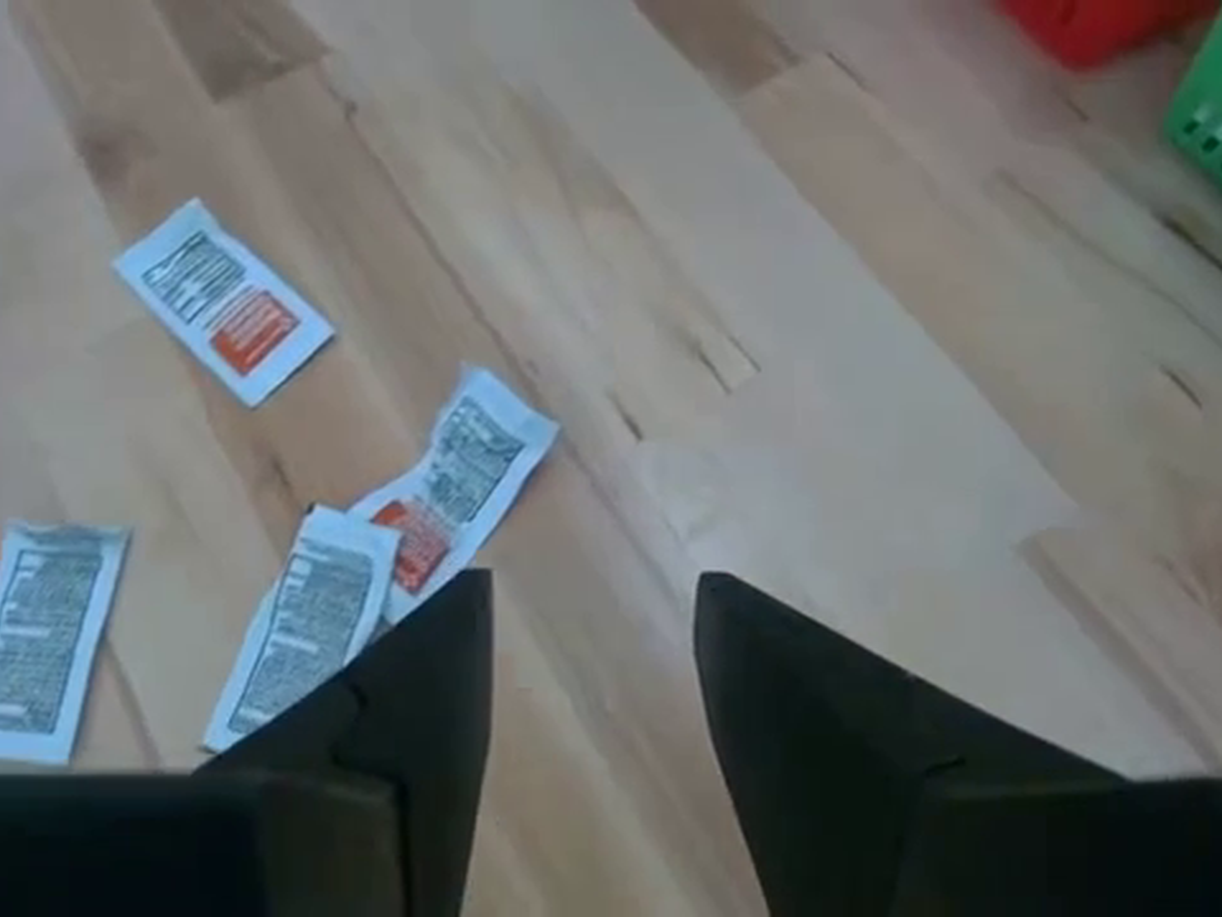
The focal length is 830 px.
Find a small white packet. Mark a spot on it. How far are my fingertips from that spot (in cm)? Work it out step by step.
Where the fingertips would meet: pixel (601, 602), depth ~ 10.9 cm
Small white packet: pixel (248, 327), depth ~ 22.6 cm
Ahead = object depth - fingertip depth = 22.6 - 10.9 = 11.7 cm
Right of the fingertips ~ -8.5 cm
Down from the fingertips ~ -5.5 cm
Distance = sqrt(ahead**2 + right**2 + down**2) = sqrt(11.7**2 + (-8.5)**2 + (-5.5)**2) = 15.5 cm
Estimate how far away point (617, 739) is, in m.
0.187
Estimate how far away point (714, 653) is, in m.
0.097
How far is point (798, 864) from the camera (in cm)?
7.7
